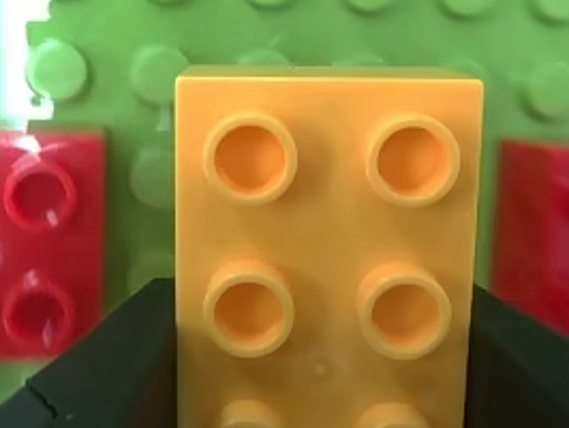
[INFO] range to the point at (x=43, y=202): 116 millimeters
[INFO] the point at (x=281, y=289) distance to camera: 88 millimeters
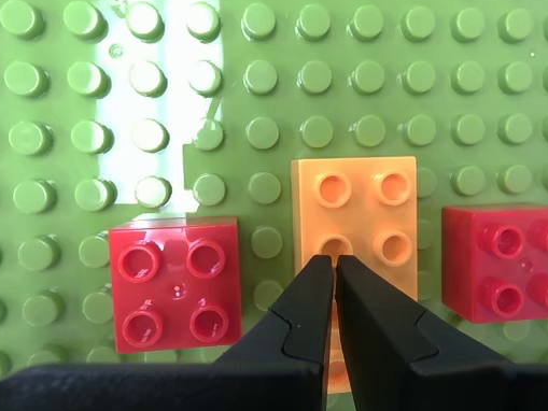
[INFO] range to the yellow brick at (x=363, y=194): 109 millimeters
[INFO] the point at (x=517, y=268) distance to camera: 110 millimeters
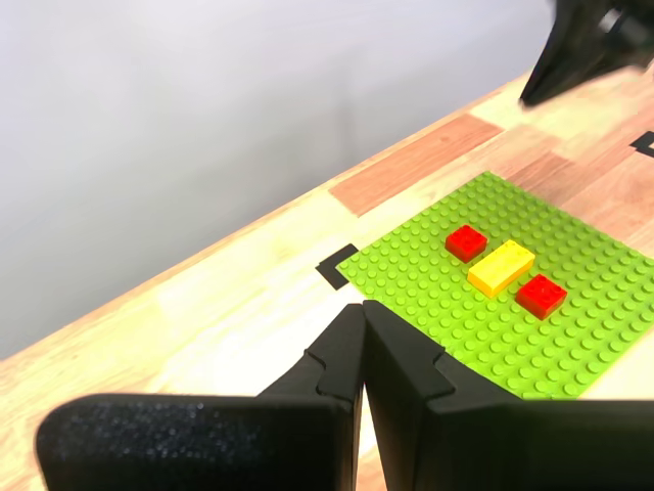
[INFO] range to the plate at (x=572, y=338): 372 millimeters
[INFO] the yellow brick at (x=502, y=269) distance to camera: 414 millimeters
